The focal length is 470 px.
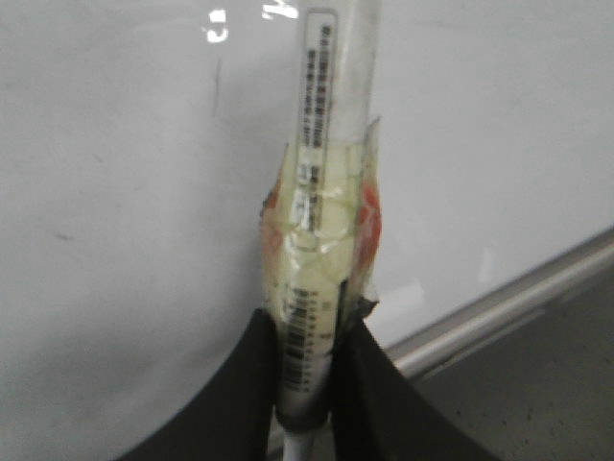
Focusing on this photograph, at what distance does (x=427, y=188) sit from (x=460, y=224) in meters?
0.022

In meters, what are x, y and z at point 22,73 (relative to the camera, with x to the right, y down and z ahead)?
(-0.074, -0.036, 0.123)

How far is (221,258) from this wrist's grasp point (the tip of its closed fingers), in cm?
5.3

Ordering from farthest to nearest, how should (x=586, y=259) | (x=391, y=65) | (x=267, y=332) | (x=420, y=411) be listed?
(x=586, y=259) > (x=391, y=65) > (x=267, y=332) > (x=420, y=411)

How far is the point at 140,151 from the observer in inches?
5.44

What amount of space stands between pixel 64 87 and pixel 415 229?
12.2 centimetres

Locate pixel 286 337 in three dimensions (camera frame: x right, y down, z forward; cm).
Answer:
(-0.4, 2.7, 10.0)

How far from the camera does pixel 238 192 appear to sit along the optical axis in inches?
5.95

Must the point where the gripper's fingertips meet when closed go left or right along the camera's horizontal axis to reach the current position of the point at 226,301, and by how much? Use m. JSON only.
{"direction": "left", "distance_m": 0.027}

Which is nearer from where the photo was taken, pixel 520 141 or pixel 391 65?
pixel 391 65

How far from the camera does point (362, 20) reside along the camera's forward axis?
80mm

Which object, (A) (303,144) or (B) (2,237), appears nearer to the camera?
(A) (303,144)

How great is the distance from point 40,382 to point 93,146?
81 millimetres

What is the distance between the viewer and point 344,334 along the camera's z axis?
10.0cm

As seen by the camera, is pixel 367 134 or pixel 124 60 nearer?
pixel 367 134

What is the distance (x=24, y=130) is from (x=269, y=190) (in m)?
0.070

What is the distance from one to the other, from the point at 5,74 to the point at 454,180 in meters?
0.143

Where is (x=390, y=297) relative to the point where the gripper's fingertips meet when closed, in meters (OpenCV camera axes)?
(0.033, 0.000, 0.068)

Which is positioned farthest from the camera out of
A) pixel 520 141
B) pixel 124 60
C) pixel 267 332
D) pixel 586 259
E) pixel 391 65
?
pixel 586 259

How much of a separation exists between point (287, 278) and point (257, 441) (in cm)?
3.7

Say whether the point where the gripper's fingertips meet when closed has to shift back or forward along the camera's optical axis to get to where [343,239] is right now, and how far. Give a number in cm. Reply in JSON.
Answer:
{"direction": "back", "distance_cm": 2.2}

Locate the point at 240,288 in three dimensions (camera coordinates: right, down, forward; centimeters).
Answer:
(-2.3, 2.7, 16.4)

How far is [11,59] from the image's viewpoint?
122 millimetres

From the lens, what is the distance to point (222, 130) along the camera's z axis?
143mm

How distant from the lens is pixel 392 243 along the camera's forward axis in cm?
17.6

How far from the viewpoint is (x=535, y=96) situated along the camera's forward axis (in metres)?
0.170

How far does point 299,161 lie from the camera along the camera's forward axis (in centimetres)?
8.9
